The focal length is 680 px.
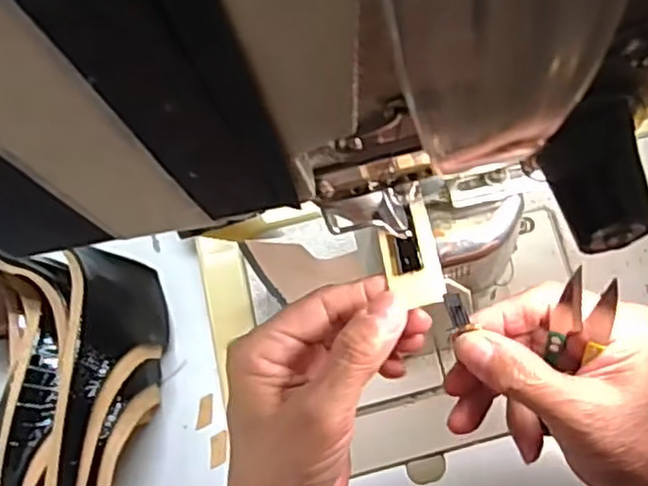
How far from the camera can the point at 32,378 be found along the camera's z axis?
44.2cm

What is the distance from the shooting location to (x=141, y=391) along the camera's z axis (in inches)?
17.92

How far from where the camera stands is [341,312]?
0.910 ft

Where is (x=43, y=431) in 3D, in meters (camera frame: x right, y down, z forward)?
(-0.156, 0.112, 0.425)

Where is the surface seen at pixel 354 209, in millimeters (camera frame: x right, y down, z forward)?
(14, -11, 255)

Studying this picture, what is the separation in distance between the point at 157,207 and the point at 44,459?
0.32m

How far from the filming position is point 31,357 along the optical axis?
0.45 meters

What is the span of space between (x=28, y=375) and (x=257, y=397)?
231 millimetres

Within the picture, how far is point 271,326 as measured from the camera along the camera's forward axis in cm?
27.8

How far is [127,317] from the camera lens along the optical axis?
0.47m

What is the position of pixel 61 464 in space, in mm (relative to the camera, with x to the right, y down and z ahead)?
(-144, 130, 416)

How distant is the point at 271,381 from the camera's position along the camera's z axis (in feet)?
0.88

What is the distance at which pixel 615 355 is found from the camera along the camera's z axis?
23.7cm

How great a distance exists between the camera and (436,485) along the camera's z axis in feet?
1.32
